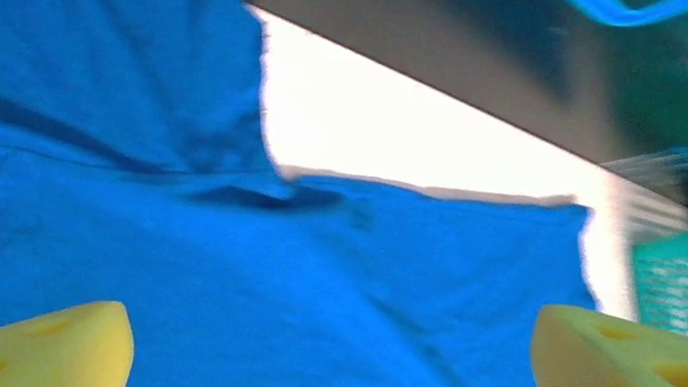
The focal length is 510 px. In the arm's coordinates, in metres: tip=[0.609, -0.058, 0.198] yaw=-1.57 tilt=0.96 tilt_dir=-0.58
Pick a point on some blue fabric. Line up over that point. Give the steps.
Blue fabric: pixel (318, 317)
Spot straight below the gripper: (84, 302)
Gap right in the image ≈ 0.137 m
Gap up in the image ≈ -0.009 m
Image right, in the arm's axes = (cos(yaw), sin(yaw)) = (cos(-1.57), sin(-1.57)) = (0.001, -1.000)
Image up, in the arm's axes = (-sin(yaw), cos(yaw)) = (1.000, 0.001)
Move = gap right · image right + gap up · image up = 0.137 · (0.001, -1.000) + (-0.009) · (1.000, 0.001) = (-0.009, -0.137) m
Goal = tip + move = (0.609, -0.058) + (-0.009, -0.137) = (0.600, -0.195) m
Length of the move = √((-0.009)² + (-0.137)²) = 0.137 m
Lined up to begin with (within 0.02 m)? 0.137 ≥ 0.02, so no
